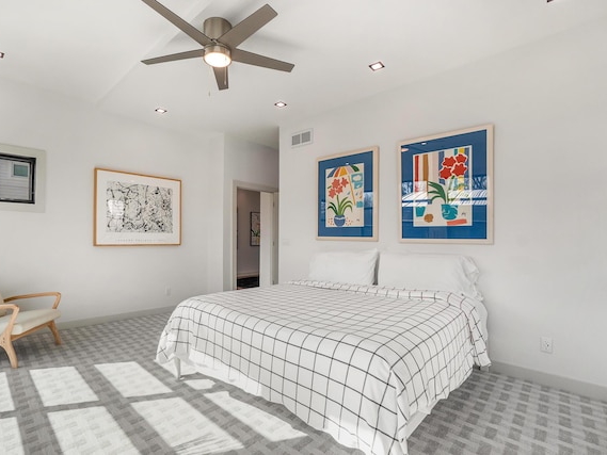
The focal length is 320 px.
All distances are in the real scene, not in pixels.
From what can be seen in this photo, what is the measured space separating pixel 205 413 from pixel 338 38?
2963mm

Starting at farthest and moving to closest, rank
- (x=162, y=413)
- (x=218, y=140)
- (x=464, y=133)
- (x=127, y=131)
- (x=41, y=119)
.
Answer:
1. (x=218, y=140)
2. (x=127, y=131)
3. (x=41, y=119)
4. (x=464, y=133)
5. (x=162, y=413)

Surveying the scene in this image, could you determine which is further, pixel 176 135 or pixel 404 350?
pixel 176 135

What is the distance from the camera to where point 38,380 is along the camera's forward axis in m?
2.45

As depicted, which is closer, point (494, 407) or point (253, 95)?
point (494, 407)

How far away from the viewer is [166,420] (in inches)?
77.3

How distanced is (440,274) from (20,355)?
13.1 ft

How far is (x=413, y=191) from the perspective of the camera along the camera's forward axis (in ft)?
11.0

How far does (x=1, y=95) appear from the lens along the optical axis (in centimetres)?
336

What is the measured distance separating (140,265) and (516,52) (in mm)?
4985

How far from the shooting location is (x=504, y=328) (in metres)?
2.85

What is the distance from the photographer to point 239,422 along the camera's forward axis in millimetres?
1965

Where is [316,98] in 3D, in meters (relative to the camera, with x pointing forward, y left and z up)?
(3.78, -0.14, 1.52)

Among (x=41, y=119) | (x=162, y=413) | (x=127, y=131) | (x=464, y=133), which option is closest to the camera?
(x=162, y=413)

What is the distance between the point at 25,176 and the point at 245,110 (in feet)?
8.77

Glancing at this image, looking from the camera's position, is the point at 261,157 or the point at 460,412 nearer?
the point at 460,412

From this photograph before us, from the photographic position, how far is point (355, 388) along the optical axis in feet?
4.90

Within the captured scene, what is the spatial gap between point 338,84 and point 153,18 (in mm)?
1846

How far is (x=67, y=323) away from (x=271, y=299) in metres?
2.97

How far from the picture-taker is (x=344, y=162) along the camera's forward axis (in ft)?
12.8

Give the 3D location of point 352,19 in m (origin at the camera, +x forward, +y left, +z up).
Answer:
(2.40, -0.36, 1.56)

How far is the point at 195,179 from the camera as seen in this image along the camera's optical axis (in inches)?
206

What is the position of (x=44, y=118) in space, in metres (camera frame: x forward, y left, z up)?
(3.67, 3.08, 1.29)
